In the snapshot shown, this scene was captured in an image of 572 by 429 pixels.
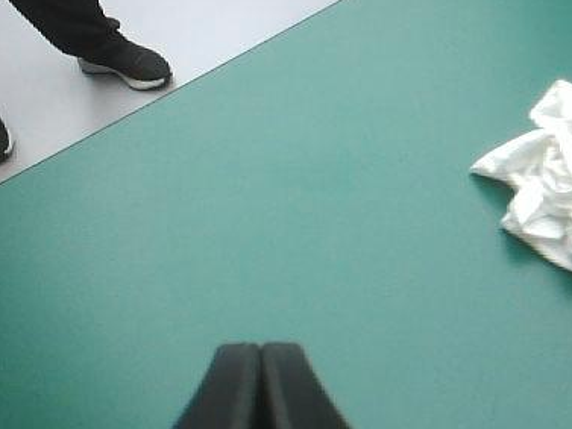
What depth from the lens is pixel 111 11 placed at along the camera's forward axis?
212.3 cm

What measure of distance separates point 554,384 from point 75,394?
1.172ft

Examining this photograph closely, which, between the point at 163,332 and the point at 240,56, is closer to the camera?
the point at 163,332

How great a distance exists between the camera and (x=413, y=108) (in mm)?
731

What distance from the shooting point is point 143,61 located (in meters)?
1.865

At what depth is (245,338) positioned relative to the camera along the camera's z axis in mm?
597

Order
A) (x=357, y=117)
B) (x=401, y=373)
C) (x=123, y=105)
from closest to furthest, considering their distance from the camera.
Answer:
(x=401, y=373), (x=357, y=117), (x=123, y=105)

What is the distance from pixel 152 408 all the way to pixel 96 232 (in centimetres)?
18.6

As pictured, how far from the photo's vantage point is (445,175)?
0.676 meters

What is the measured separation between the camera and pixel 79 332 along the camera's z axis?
616 millimetres

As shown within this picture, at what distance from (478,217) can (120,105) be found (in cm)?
139.5

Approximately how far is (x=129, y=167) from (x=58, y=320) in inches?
6.78

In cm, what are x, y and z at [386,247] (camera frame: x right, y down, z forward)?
(8.4, 2.8, 63.5)

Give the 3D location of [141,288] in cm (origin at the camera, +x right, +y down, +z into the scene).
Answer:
(-12.3, 6.4, 63.7)

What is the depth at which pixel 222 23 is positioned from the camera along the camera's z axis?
2037 mm

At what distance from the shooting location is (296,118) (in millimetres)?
740

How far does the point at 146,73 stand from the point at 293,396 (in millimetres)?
1843

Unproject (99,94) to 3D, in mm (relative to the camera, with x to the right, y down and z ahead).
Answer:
(-481, -310, 1913)

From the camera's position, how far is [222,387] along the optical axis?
3.92 inches

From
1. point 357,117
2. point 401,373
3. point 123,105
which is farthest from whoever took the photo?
point 123,105

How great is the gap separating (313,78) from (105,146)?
0.223 m

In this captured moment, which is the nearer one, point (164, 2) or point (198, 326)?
point (198, 326)
